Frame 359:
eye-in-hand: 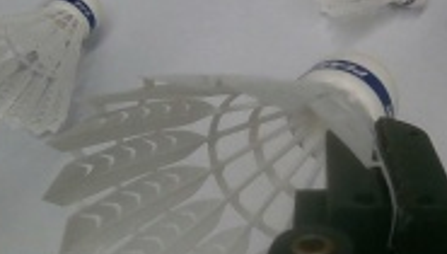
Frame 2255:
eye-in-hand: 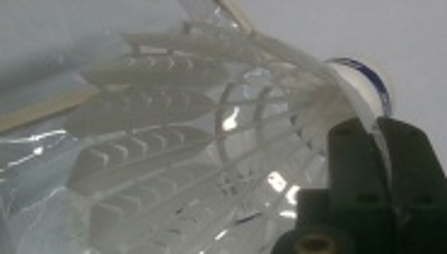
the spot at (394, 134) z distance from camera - 11.3 cm.
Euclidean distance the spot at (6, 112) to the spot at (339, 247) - 35.3 cm.
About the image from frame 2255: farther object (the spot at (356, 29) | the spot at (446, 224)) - The spot at (356, 29).
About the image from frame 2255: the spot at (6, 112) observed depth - 38.5 cm.
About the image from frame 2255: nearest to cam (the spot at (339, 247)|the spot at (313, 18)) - The spot at (339, 247).
